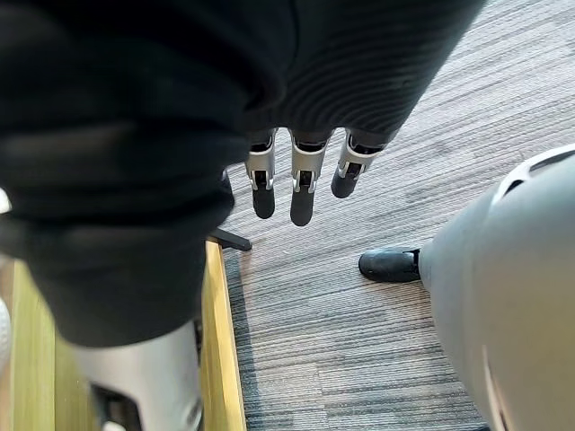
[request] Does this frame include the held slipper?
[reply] no
